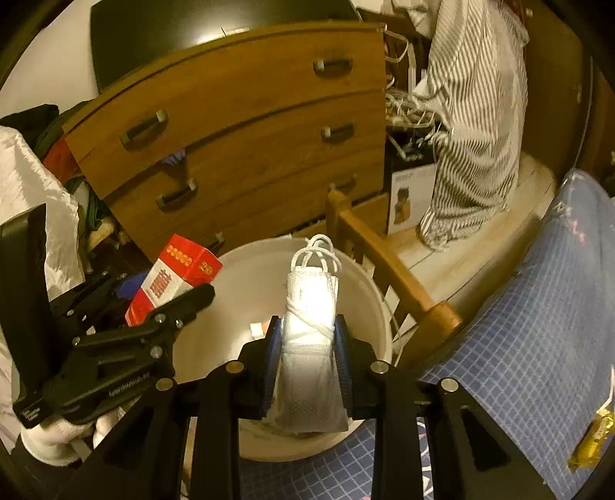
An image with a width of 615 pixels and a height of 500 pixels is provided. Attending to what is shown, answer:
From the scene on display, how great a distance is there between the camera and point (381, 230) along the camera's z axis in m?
0.886

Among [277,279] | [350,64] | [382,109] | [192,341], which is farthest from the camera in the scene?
[382,109]

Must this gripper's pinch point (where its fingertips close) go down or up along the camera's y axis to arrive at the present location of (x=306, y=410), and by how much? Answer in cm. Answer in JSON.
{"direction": "down", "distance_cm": 3.2}

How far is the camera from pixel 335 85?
0.437 metres

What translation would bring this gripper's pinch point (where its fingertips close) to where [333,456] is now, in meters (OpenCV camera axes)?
(0.024, 0.139, 0.034)

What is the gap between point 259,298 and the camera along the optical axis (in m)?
0.343

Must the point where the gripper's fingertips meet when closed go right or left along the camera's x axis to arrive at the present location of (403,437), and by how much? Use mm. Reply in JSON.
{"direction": "right", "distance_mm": 24}

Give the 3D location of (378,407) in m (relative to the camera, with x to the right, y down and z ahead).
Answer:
(0.022, 0.045, 0.062)

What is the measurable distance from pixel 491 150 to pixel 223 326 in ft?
3.939

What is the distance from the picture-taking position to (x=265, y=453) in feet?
0.509

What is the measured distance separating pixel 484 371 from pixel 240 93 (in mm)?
587

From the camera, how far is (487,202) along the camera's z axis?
2.892 feet

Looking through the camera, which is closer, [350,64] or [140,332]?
[140,332]

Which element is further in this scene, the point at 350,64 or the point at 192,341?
the point at 350,64

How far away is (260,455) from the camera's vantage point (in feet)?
0.471

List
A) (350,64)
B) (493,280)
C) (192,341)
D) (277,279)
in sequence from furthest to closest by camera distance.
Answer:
(493,280)
(350,64)
(277,279)
(192,341)

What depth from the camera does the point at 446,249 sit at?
85.3 cm

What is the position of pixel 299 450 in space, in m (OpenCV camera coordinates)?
(-0.006, 0.154, 0.151)

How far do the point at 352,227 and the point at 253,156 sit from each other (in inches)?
12.86

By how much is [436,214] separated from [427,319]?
0.844 meters

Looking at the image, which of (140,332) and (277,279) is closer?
(140,332)

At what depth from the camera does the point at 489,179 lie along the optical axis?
81.2cm

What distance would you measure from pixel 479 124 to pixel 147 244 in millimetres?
1261

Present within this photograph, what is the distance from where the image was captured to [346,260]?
0.826ft

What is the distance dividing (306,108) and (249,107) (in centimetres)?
13.5

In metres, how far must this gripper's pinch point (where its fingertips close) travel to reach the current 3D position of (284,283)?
0.208

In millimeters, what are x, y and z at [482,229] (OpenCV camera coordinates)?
(824, -163, 883)
